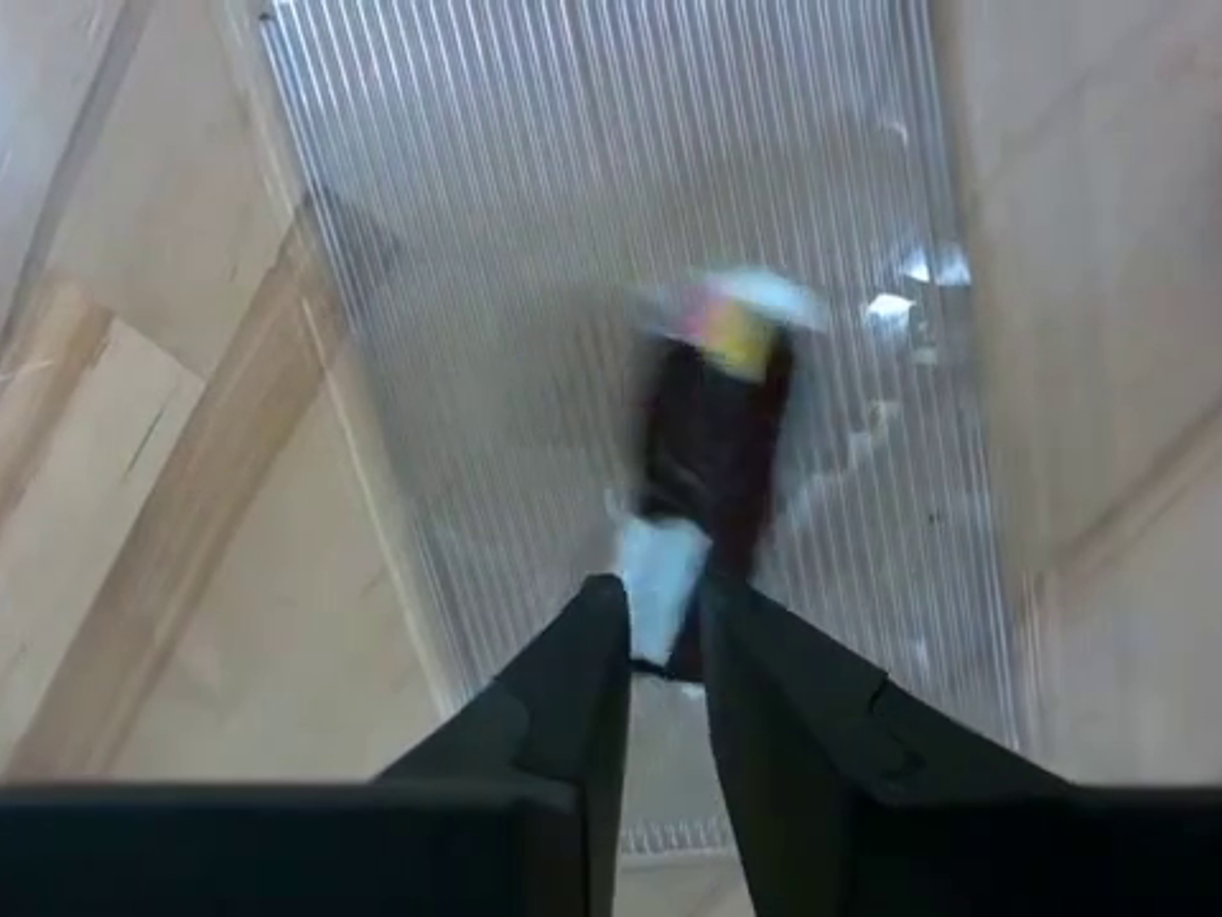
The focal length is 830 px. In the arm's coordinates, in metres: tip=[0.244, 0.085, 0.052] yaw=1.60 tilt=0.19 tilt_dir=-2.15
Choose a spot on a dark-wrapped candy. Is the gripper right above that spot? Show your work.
Dark-wrapped candy: at (716, 434)
Going straight down, the gripper lands at: (686, 501)
Offset right in the image: about 0.005 m
Offset up in the image: about 0.014 m
Image right, in the arm's axes = (cos(yaw), sin(yaw)) = (cos(1.60), sin(1.60)) = (-0.029, 1.000)
Image up, in the arm's axes = (-sin(yaw), cos(yaw)) = (-1.000, -0.029)
Move = offset right * image right + offset up * image up = 0.005 * (-0.029, 1.000) + 0.014 * (-1.000, -0.029) = (-0.014, 0.005) m
Goal = tip + move = (0.244, 0.085) + (-0.014, 0.005) = (0.230, 0.090) m
Length of the move = sqrt((-0.014)^2 + 0.005^2) = 0.015 m
Lined up (within 0.02 m)? 0.015 < 0.02, so yes
